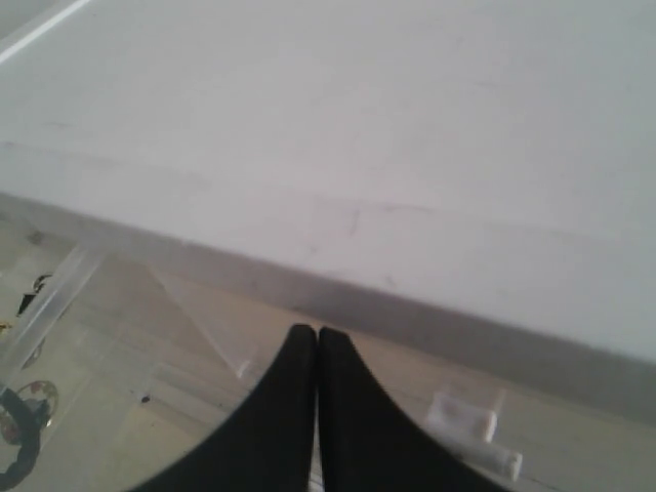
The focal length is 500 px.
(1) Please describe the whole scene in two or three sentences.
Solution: A broad, pale grey or white surface with a thick edge fills the upper part of the view. Below it are several clear or whitish pieces over a beige surface, with a dark, pointed gripper reaching in from the bottom. At the lower left, part of a dark curved object and a round metallic-looking item are visible.
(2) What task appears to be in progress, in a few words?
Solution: Unclear; possibly reaching beneath a pale surface.
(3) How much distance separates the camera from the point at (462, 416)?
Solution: ~12.0 centimetres.
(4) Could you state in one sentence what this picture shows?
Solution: The picture shows a dark gripper close to the edge of a large, pale slab-like surface, with translucent pieces and a beige surface beneath it.
